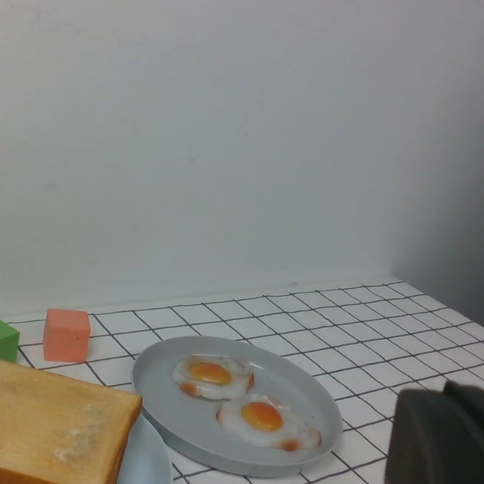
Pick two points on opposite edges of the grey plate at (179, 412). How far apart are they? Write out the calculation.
Actual span ≈ 18.4 cm
Edges: (133, 369), (334, 444)
Span in pixels = √((334 − 133)² + (444 − 369)²) = 215 px
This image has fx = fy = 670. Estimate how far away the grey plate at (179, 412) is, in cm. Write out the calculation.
Distance from the camera = focal length × actual span / span in pixels = 670 × 18.4 / 215 = 57.3 cm
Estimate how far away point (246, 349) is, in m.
0.672
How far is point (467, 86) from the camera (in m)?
0.910
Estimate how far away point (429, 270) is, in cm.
105.5
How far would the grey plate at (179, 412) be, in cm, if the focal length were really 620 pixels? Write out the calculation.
Distance from the camera = focal length × actual span / span in pixels = 620 × 18.4 / 215 = 53.1 cm
